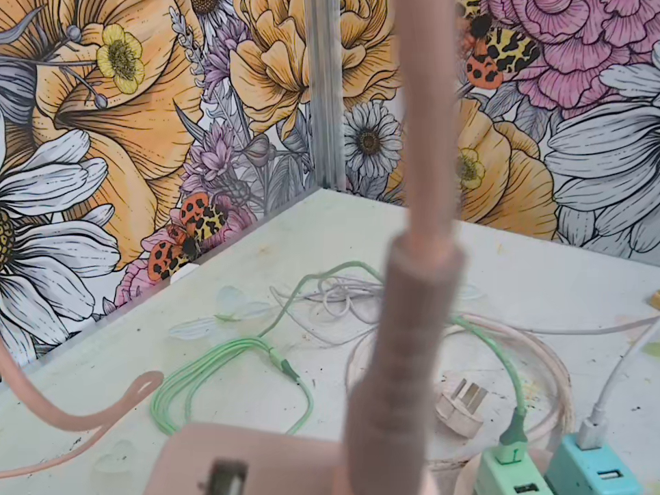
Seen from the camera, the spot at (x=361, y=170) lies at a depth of 84.6 centimetres.
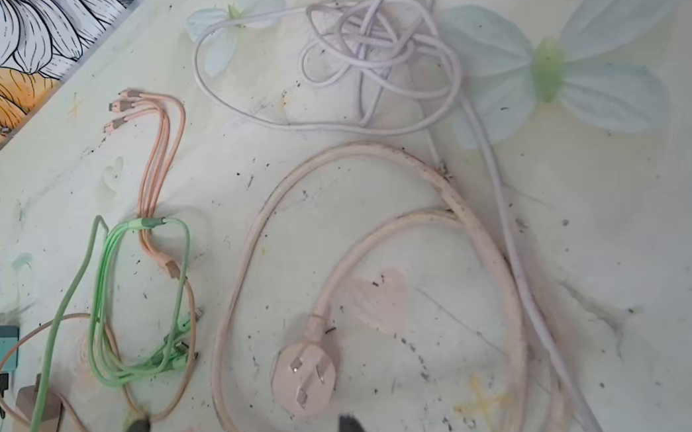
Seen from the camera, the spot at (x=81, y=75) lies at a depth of 47.6 centimetres.
